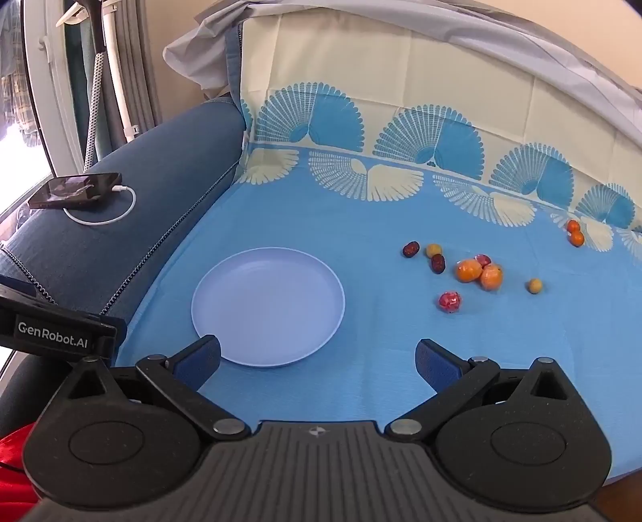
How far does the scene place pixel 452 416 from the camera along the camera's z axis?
0.199 ft

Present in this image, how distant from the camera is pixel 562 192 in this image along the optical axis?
0.593 m

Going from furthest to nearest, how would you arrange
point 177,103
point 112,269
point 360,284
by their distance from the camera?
point 177,103, point 360,284, point 112,269

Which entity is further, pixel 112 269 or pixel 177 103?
pixel 177 103

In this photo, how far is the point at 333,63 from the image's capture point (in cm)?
57.3

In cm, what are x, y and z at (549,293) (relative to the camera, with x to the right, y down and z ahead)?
(40.7, 4.2, 41.3)

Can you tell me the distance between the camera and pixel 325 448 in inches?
2.02

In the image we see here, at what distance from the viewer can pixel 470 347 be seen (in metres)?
0.353

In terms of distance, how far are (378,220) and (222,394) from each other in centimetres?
40.5

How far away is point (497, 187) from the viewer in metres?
0.645

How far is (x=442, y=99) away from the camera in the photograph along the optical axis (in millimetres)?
569

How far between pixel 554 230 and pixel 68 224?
91.7 cm

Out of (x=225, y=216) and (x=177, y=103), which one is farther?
(x=177, y=103)

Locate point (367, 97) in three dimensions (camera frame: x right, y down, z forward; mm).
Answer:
(111, -397, 604)

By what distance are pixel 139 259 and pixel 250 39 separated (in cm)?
59.3

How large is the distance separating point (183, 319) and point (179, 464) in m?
0.366

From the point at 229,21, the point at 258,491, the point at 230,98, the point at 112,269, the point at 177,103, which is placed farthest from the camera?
the point at 177,103

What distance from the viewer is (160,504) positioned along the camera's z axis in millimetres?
32

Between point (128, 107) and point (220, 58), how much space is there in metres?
0.320

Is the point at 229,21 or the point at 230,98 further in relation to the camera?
the point at 230,98

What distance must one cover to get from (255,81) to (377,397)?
2.345 feet

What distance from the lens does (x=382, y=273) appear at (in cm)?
45.6

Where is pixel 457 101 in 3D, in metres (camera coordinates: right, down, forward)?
(0.321, -0.389, 0.563)
